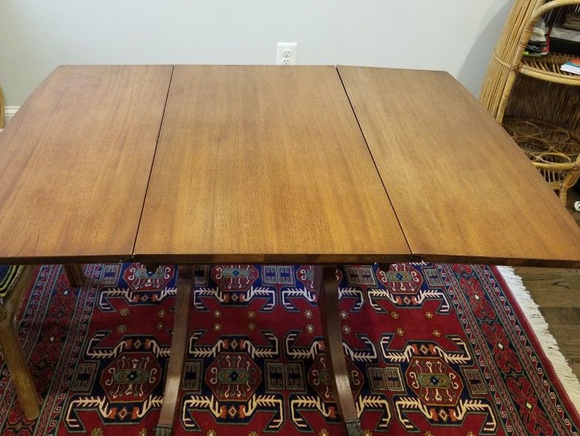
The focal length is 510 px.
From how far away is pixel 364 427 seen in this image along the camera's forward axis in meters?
1.47

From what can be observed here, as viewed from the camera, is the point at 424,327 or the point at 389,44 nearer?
the point at 424,327

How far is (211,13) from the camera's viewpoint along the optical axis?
231 centimetres

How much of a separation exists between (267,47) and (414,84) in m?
1.05

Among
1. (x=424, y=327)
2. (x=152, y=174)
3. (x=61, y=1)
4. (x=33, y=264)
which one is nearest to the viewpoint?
(x=33, y=264)

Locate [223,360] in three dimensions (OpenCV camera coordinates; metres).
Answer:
(-0.21, 0.45, 1.60)

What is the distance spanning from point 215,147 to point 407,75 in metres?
0.76

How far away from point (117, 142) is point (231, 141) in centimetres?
28

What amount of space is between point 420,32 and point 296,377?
5.67 feet

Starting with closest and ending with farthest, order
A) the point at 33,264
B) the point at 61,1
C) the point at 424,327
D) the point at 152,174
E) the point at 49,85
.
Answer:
the point at 33,264 → the point at 152,174 → the point at 49,85 → the point at 424,327 → the point at 61,1

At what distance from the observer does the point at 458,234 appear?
1038mm

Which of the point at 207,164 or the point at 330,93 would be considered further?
the point at 330,93

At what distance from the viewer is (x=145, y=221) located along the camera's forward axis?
1.00 metres

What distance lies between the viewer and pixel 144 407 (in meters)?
1.46

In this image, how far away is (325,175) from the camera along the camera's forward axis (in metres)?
1.17

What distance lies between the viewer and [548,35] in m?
2.27

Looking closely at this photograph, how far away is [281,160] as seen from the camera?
1211mm

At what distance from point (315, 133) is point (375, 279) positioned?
79 centimetres

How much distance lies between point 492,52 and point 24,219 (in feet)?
7.34

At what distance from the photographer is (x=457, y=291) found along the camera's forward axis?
191 cm

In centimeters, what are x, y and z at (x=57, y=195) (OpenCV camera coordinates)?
(-49, -5, 105)

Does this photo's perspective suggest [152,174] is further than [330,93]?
No

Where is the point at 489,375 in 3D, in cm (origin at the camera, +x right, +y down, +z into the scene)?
(63, 50, 165)
